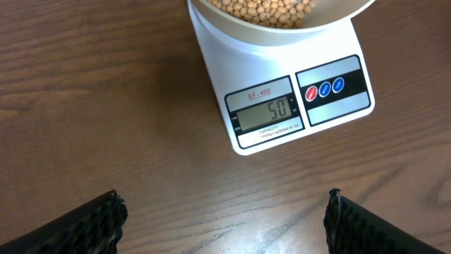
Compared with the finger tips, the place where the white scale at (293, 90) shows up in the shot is higher.
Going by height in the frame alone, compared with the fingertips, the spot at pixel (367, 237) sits lower.
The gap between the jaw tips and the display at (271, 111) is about 14.2 centimeters.
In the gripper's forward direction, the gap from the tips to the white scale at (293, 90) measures 14.5 centimeters.
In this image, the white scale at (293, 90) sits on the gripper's right.
